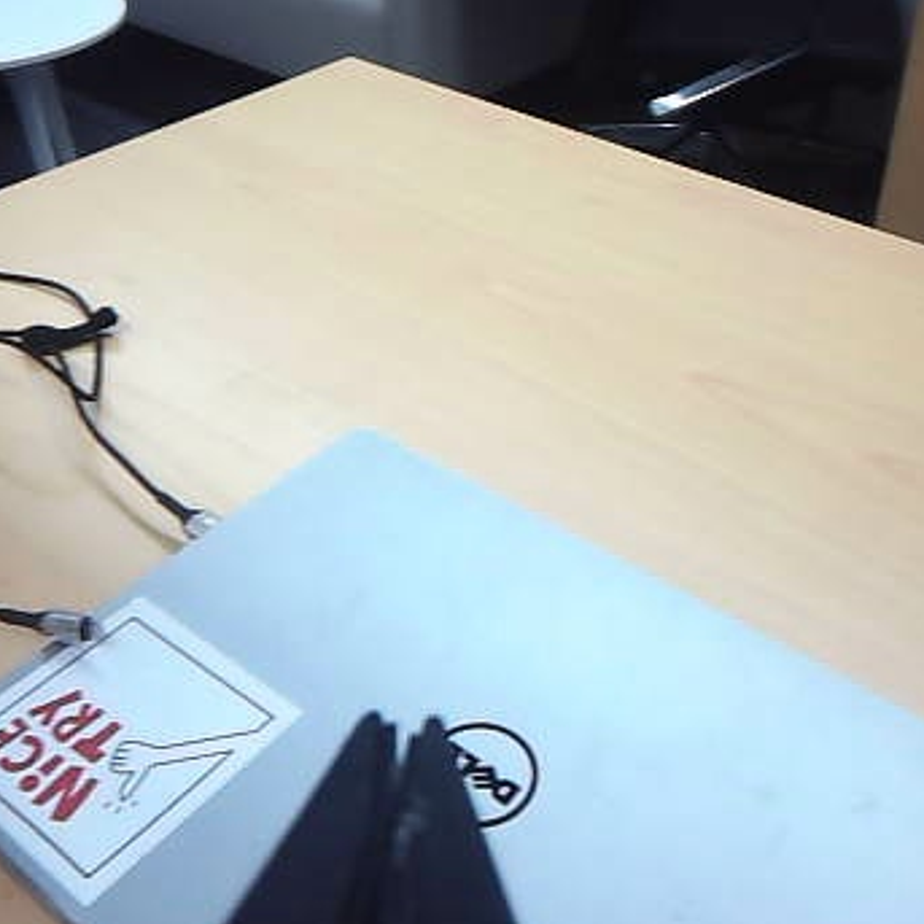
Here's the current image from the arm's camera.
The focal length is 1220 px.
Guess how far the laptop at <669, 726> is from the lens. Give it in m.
~0.431 m
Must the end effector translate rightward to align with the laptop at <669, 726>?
yes
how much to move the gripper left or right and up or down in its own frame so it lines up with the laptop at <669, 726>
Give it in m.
0.056 m right, 0.273 m down
